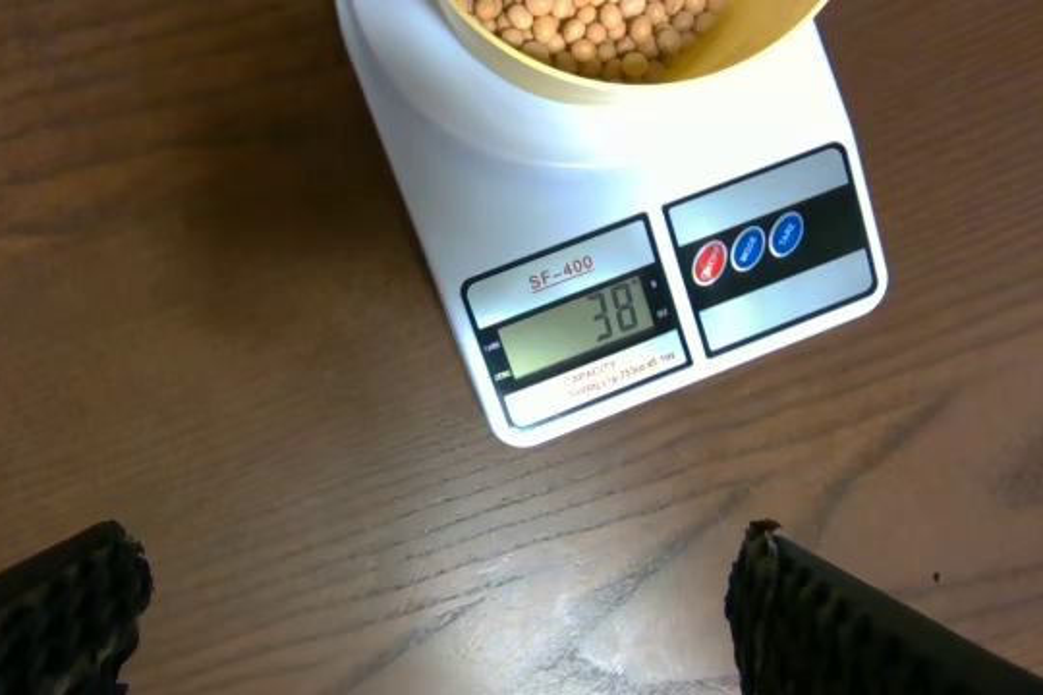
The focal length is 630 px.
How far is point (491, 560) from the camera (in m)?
0.232
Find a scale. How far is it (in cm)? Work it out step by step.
Position in the image: (423, 157)
Edge pixels: (416, 230), (832, 75)
Size in the image = √((832 − 416)² + (230 − 75)²) = 444 px
Actual size ≈ 15.1 cm
Distance = focal length × actual size / size in the image = 630 × 15.1 / 444 = 21.4 cm
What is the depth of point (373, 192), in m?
0.226
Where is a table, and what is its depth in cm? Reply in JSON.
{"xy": [112, 290], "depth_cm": 22.2}
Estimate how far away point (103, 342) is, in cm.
22.2
